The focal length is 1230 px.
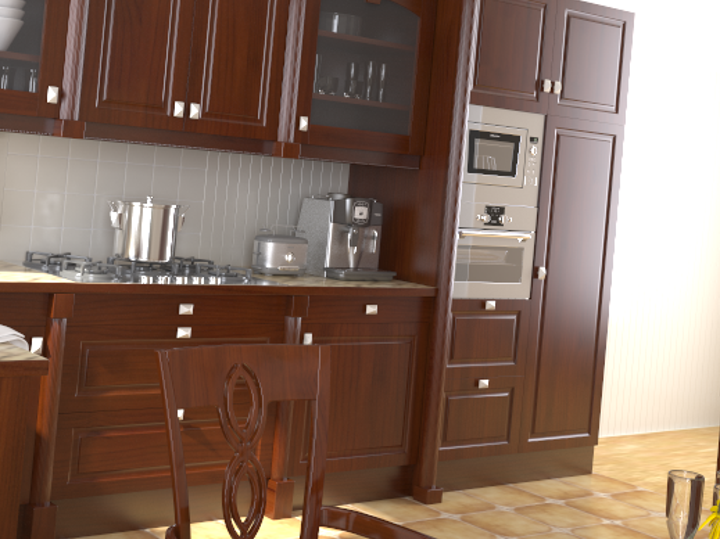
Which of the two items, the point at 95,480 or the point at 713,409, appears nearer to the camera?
the point at 95,480

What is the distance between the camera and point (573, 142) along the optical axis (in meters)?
5.16

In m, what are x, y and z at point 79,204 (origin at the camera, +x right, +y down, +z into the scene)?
(-1.01, -0.24, 4.39)

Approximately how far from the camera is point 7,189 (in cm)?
422

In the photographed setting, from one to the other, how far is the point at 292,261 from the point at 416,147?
2.21ft

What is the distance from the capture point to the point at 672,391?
6.73 meters

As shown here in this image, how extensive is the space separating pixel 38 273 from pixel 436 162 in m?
1.63

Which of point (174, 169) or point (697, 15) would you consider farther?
point (697, 15)

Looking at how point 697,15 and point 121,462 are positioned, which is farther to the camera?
point 697,15

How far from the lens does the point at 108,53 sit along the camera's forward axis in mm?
3891

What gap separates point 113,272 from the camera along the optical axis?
4.05m

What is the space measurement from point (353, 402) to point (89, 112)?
1.46m

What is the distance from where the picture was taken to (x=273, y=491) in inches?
171

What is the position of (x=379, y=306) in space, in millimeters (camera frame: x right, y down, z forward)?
(71, 135, 4583)

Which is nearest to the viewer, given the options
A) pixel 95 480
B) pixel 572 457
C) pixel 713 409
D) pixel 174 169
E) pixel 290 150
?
pixel 95 480

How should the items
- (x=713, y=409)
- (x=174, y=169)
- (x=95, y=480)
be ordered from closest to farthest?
(x=95, y=480) < (x=174, y=169) < (x=713, y=409)

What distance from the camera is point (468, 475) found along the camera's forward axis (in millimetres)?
5014

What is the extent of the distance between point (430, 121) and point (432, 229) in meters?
0.42

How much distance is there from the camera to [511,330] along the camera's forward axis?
505cm

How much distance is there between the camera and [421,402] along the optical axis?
15.7 ft

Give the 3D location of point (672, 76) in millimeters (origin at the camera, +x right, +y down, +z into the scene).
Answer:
(1644, -1017, 6446)

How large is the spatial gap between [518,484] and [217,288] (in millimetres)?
1781

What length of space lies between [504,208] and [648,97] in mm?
1789
